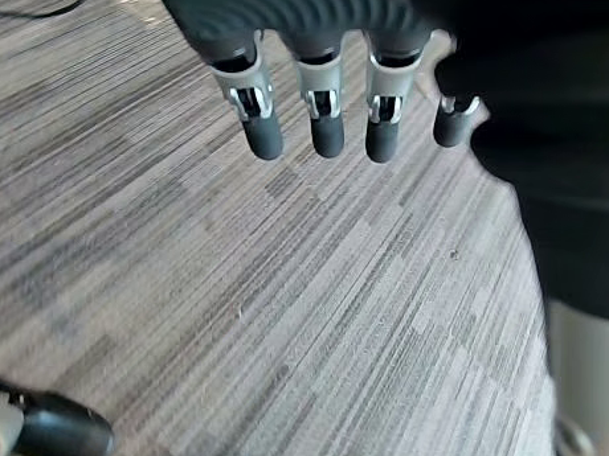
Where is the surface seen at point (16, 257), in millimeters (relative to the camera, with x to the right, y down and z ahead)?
(-355, 35, 534)

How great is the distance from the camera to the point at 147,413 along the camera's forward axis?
1.829ft

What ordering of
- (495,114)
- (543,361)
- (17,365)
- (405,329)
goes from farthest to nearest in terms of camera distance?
(543,361) → (405,329) → (17,365) → (495,114)

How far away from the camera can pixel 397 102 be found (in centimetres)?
15.1

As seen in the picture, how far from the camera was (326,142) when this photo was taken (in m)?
0.177

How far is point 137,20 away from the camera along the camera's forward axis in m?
0.704

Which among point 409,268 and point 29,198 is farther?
point 409,268

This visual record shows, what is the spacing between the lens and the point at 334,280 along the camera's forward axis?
0.748 m

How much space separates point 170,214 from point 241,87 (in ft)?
1.769

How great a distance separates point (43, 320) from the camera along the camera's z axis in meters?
0.531

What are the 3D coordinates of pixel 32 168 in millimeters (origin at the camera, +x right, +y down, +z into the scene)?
(-361, -81, 567)

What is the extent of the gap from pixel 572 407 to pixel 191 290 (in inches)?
23.27

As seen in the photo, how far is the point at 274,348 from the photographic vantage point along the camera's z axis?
660mm

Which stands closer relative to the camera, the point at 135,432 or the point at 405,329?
the point at 135,432

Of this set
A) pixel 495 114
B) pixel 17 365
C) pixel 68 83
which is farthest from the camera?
pixel 68 83

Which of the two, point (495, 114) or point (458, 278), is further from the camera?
point (458, 278)

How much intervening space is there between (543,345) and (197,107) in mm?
1007

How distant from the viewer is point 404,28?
0.079 metres

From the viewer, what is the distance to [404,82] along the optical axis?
0.453ft

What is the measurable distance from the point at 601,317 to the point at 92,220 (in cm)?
62.2

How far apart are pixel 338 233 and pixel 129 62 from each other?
0.465 metres

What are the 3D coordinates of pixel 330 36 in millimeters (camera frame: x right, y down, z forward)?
(7, -51, 104)

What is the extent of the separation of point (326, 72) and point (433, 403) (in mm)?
798
